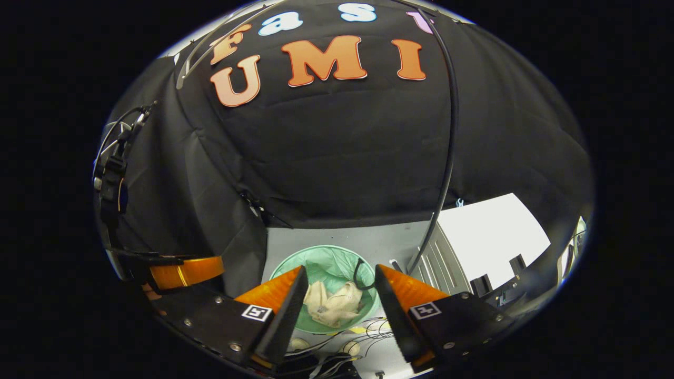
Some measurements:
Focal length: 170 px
Prompt: As seen in the photo, which lies farther from the camera: the hamper near <326, 260> or the black curved pole near <448, 158>? Answer in a sentence.
Response: The hamper sits farther back.

Prompt: Give an estimate of the distance between the hamper near <326, 260> and the black curved pole near <448, 158>. Report lengths in millimetres. Tell me briefly.
Response: Close to 611 mm.

Prompt: How far does the spot at pixel <464, 281> lie from the point of view of this shot? Report lengths in millimetres. Tell me briefly.
Response: 292 mm.

Prompt: Guess how far the spot at pixel <298, 254> is from the lens. Report lengths in millimetres. Tell me briefly.
Response: 614 mm from the camera.

Prompt: Compute the depth of the spot at pixel <315, 105> in camera coordinates. Report lengths in millimetres. Tell me briefly.
Response: About 693 mm from the camera.

Prompt: Report the depth value at the spot at pixel <327, 207>. Report lengths in millimetres. Tell me briefly.
Response: Estimated at 1153 mm.

Prompt: Distance from camera to the spot at pixel <318, 122>: does it exceed 1000 mm? (Y/N)
Response: N

